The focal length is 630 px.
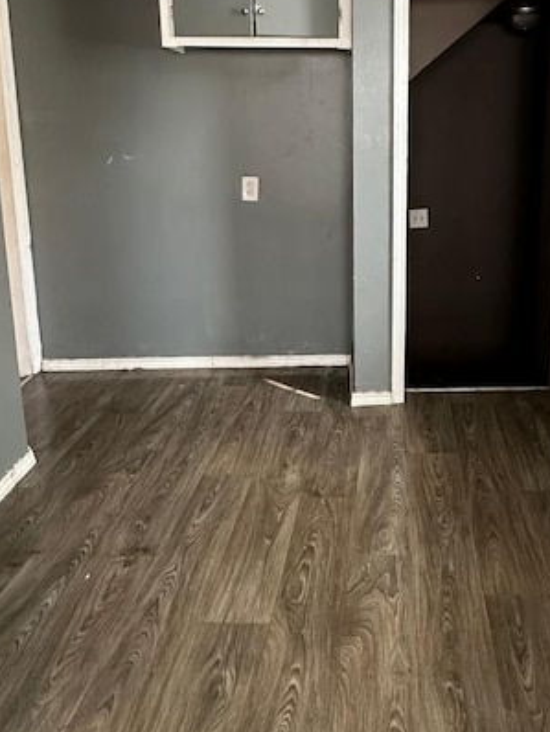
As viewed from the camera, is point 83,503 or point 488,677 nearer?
point 488,677

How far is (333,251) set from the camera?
10.9ft

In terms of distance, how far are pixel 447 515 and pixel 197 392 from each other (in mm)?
1501

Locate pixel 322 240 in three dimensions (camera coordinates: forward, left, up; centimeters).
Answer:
(330, -26, 68)

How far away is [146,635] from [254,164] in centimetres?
211

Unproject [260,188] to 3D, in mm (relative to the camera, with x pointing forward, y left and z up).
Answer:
(3232, 69, 935)

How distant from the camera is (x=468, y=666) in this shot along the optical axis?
1.74 m

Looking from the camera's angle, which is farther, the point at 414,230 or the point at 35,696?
the point at 414,230

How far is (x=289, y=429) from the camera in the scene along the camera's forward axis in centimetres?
294

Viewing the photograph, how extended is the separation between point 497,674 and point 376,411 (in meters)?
1.42

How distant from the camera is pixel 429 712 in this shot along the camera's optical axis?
1.65m

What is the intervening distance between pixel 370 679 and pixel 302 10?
2.45 metres

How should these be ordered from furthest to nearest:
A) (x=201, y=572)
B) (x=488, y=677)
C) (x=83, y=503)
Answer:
(x=83, y=503)
(x=201, y=572)
(x=488, y=677)

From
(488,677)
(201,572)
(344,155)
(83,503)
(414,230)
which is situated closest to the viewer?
(488,677)

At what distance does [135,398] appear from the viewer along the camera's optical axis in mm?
3360

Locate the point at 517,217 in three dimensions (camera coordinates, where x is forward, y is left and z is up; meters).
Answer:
(3.67, -1.52, 0.92)

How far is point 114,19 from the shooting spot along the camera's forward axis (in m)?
3.00

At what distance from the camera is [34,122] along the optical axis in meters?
3.25

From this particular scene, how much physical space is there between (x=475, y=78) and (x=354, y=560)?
8.97 feet

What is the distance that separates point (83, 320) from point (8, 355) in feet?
3.49

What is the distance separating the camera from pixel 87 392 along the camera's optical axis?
136 inches

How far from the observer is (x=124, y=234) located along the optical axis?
11.2ft

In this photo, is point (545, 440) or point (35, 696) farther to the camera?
point (545, 440)
